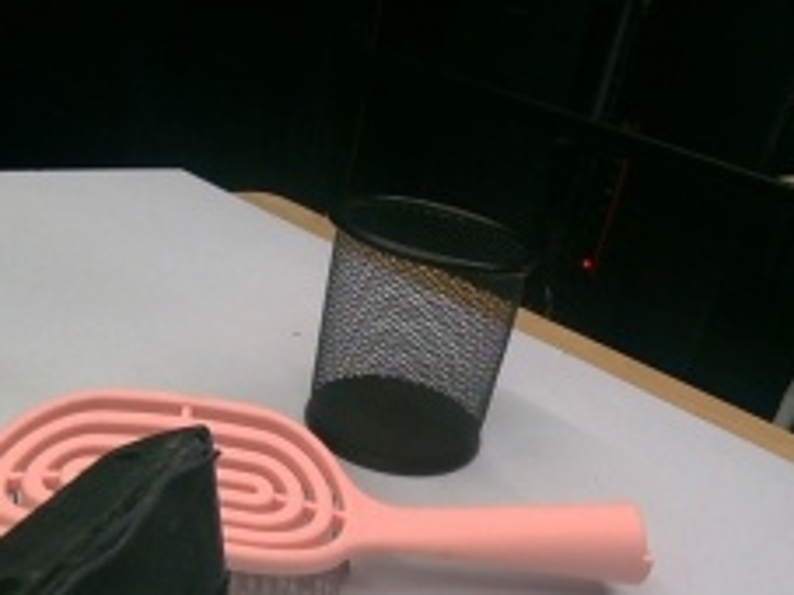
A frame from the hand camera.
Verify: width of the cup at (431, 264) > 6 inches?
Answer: no
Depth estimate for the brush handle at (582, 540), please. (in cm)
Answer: The camera is 26.2 centimeters from the brush handle at (582, 540).
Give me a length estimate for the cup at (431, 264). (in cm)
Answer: Somewhere around 12.5 centimeters.
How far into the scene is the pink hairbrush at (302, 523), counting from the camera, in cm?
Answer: 24.6 centimeters or so.
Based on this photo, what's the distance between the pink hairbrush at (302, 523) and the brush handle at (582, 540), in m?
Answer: Estimated: 0.094 meters.
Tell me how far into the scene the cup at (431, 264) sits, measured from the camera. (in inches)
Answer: It's roughly 11.1 inches from the lens.
